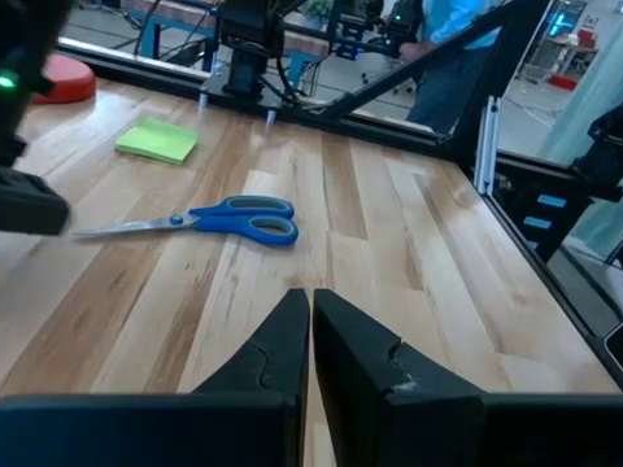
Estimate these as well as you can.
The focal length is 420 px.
Operator: How far back from the lens is the scissors located at [212, 221]?
Robot: 14 inches
Operator: How far away from the viewer does the surface at [5, 160] sit?
Robot: 9 inches
Operator: Depth of the surface at [148, 94] from the viewer?
Robot: 25 inches
Operator: camera to the surface at [214, 134] distance pls
Robot: 22 inches
Operator: For this photo, is the surface at [74, 238] or the surface at [274, 326] closer to the camera?
Robot: the surface at [274, 326]
Operator: Compute the depth of the surface at [234, 227] in camera coordinates.
Robot: 14 inches
